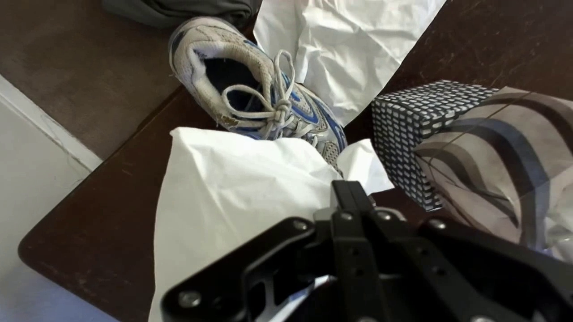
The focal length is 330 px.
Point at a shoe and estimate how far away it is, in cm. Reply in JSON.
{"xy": [263, 106], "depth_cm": 33.2}
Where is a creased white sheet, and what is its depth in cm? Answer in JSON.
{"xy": [349, 39], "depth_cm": 41.0}
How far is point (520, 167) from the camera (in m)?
0.242
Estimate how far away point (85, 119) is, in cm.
114.9
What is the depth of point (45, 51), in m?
1.055
